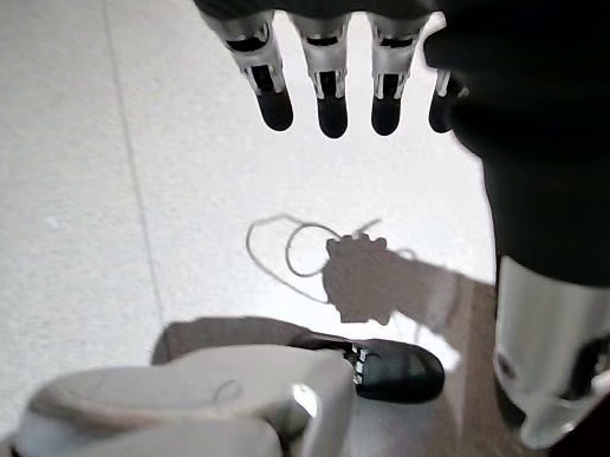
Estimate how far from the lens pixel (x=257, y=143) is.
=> 21.4 inches
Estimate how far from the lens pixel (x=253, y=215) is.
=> 20.3 inches
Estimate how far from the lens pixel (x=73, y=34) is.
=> 24.2 inches
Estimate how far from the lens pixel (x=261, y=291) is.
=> 19.3 inches
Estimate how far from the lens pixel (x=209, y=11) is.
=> 3.5 inches
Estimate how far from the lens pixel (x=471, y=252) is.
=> 19.2 inches
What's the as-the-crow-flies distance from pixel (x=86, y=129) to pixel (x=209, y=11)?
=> 22.2 inches
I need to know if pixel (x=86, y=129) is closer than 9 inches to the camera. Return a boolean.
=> false
